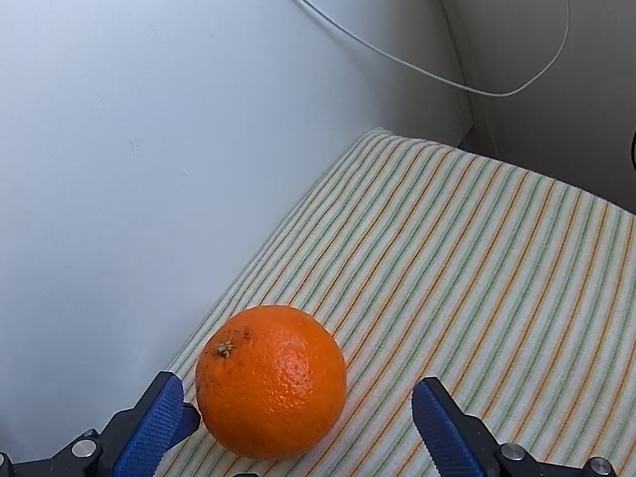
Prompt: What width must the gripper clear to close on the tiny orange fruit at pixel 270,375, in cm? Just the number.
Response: 6.6

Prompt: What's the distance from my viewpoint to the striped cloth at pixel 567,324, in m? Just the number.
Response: 0.121

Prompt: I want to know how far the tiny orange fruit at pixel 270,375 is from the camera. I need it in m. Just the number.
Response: 0.132

